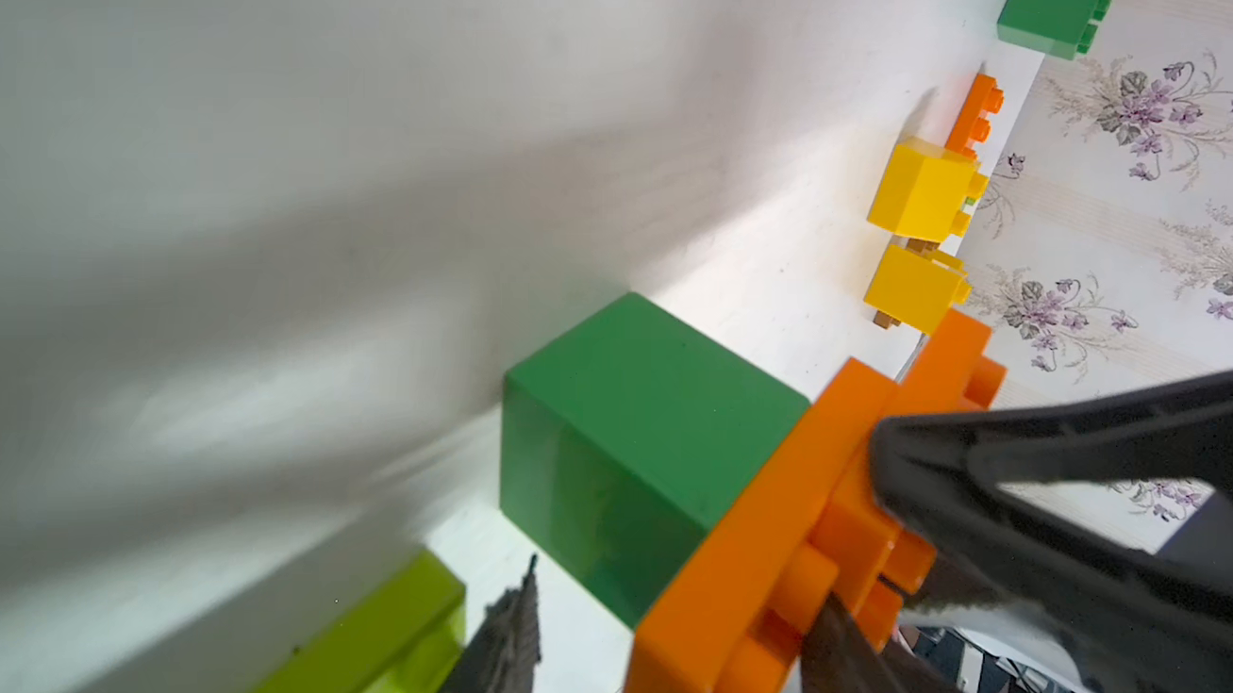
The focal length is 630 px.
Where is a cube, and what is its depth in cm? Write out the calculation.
Pixel: (637, 439)
Edge pixels: (524, 361), (723, 517)
Size in pixels = √((723 − 524)² + (517 − 361)²) = 253 px
Real size ≈ 3.8 cm
Distance from the camera = focal length × real size / size in pixels = 630 × 3.8 / 253 = 9.5 cm
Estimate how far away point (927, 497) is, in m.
0.106
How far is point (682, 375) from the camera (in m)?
0.109
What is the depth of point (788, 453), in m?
0.103
